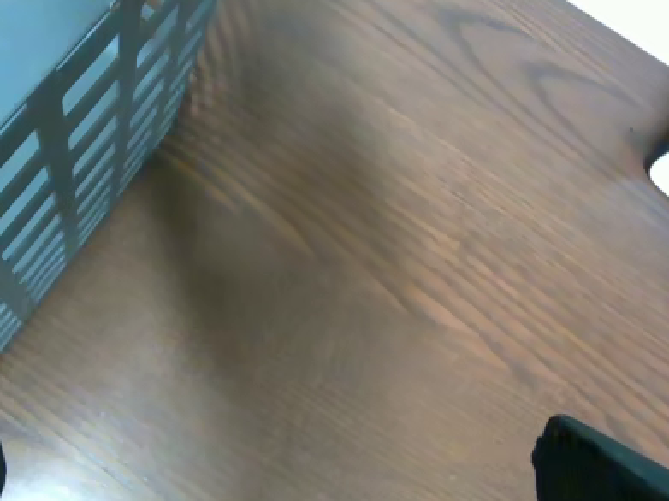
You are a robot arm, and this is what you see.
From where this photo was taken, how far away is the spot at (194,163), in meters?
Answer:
0.378 m.
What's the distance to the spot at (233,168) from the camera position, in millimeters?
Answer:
386 mm.
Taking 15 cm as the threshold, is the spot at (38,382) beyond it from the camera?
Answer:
Yes.
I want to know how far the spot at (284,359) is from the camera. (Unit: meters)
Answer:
0.359 m.
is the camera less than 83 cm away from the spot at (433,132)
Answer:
Yes.
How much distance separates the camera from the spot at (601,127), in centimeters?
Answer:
50.7 cm.
